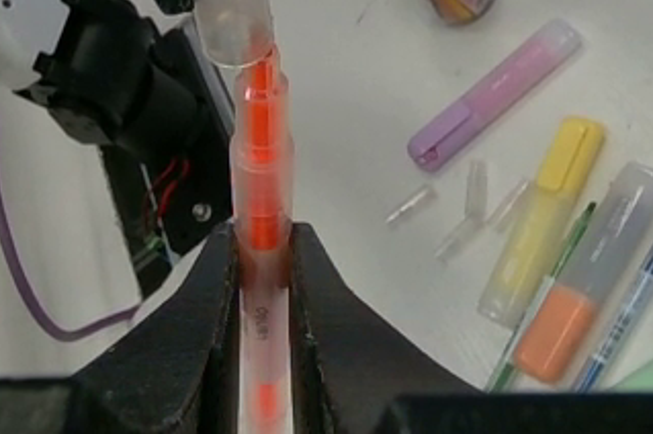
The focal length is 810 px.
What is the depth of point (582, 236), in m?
0.40
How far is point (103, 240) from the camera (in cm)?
62.4
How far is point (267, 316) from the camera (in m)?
0.14
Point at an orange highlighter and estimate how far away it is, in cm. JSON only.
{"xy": [639, 189], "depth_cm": 39.6}
